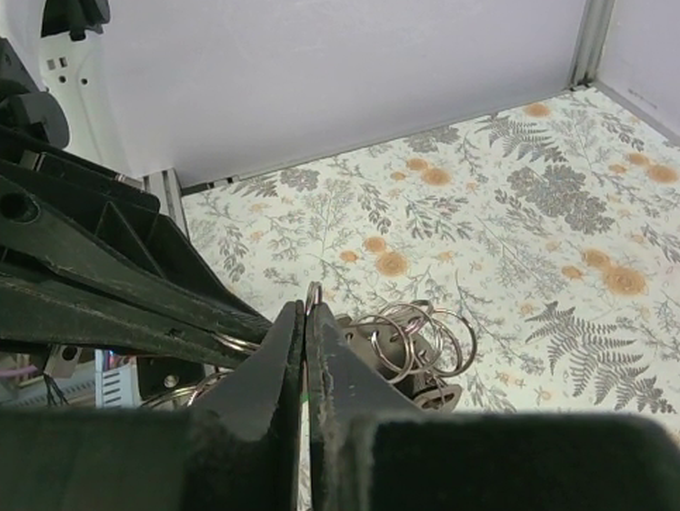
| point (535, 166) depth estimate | 80 cm |
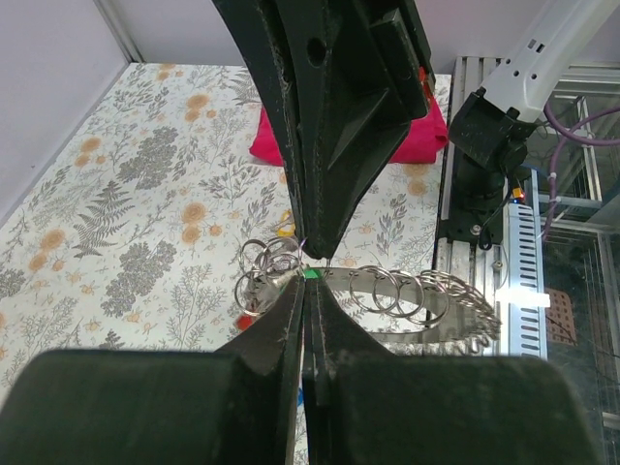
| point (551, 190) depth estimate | 53 cm |
